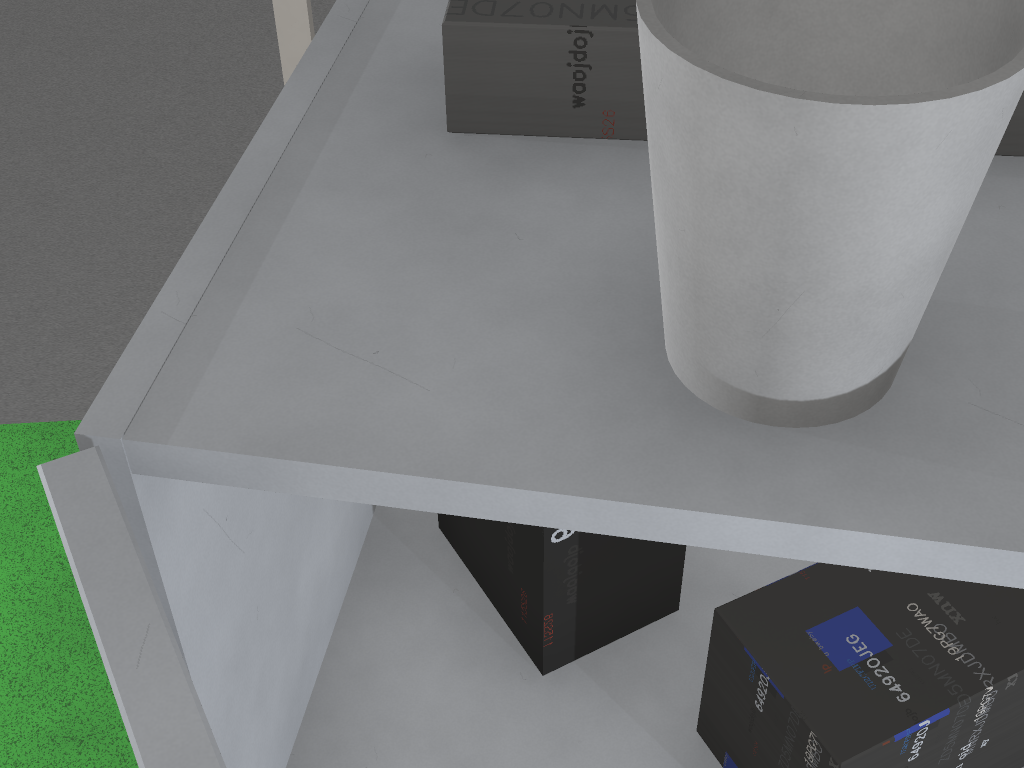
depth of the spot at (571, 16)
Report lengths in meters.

0.370

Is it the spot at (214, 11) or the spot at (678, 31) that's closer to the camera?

spot at (678, 31)

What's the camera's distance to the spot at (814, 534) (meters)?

0.279

